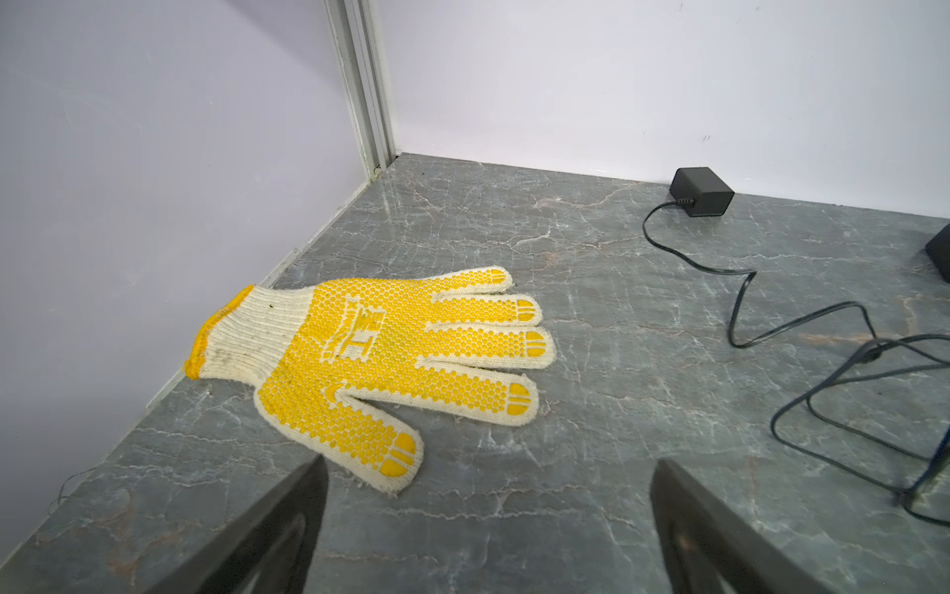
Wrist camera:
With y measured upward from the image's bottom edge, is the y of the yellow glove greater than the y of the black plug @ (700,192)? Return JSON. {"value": "no"}
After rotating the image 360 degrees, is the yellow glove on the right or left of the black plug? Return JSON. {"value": "left"}
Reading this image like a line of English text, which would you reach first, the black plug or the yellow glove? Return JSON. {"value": "the yellow glove"}
